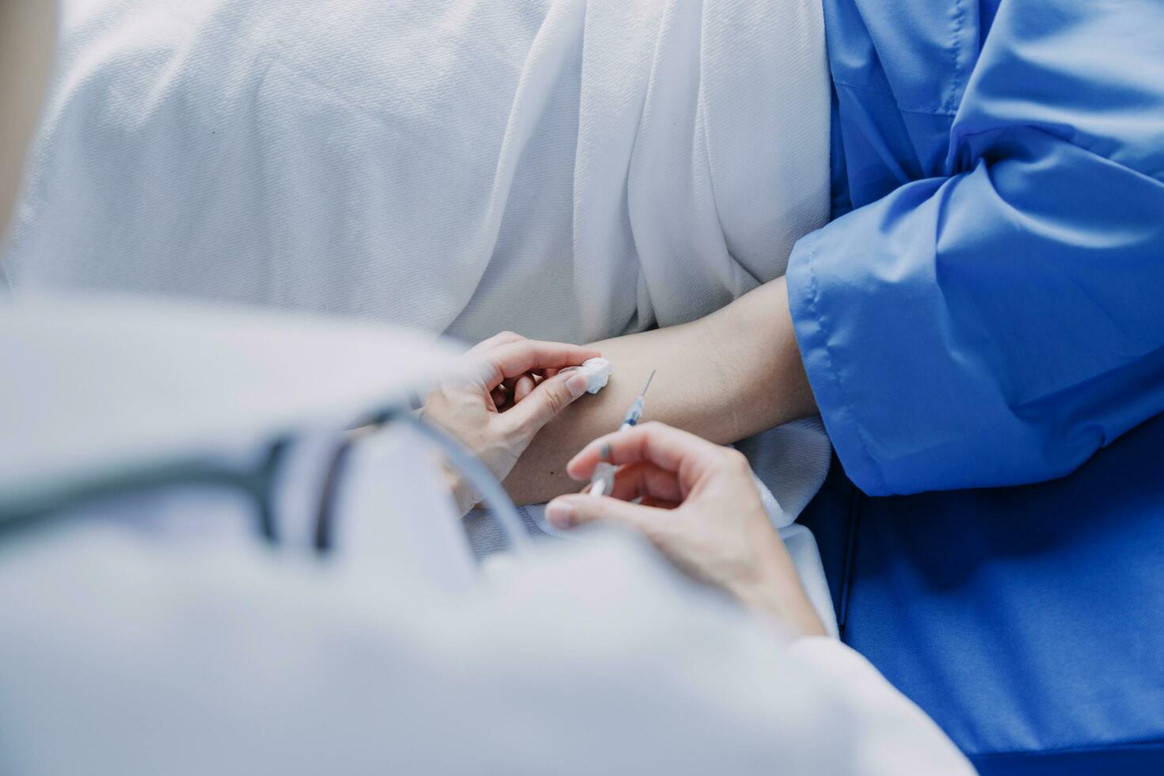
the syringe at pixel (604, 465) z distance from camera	71.6 centimeters.
